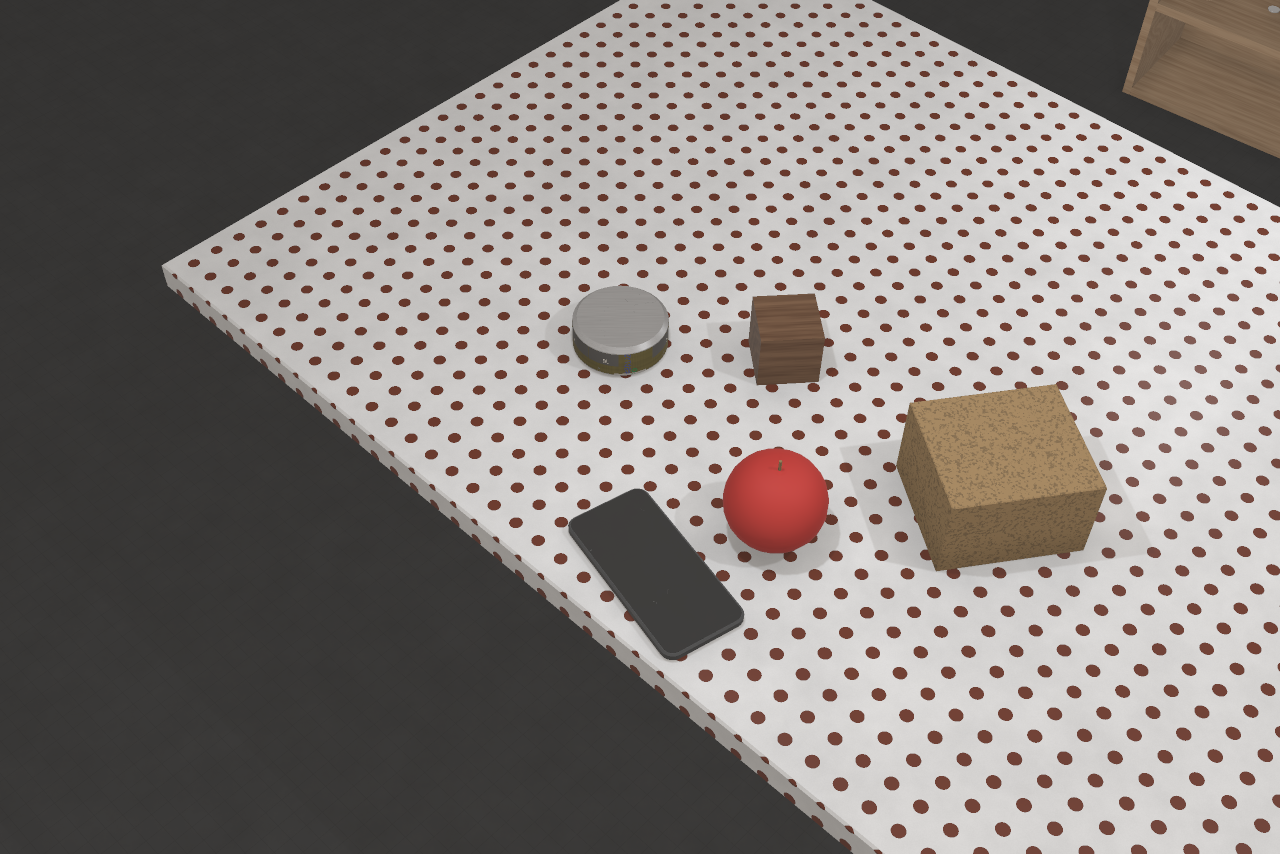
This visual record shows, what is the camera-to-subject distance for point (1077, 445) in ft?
3.921

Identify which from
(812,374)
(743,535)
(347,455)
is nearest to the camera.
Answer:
(743,535)

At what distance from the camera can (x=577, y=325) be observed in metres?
1.339

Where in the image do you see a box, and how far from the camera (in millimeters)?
[998,477], 1173 millimeters

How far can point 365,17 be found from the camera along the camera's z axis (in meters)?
3.017

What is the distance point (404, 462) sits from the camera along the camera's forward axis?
1280 mm

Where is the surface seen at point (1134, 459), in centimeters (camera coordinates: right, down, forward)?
(41.6, 2.7, 129.2)

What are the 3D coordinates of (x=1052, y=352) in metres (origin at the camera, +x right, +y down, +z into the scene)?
(0.369, -0.067, 1.373)

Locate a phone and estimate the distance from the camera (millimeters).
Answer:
[656, 573], 1197 millimeters

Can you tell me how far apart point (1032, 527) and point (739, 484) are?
0.230m

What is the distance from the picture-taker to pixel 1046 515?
46.49 inches

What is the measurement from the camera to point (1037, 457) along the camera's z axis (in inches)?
46.71

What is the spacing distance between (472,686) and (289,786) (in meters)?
0.263

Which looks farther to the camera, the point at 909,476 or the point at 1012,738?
the point at 909,476

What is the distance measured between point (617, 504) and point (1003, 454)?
307mm

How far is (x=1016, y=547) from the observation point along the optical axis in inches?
47.51

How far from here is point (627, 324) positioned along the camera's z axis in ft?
4.396

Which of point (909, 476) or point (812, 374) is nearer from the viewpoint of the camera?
point (909, 476)

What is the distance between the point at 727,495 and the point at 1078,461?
271 mm
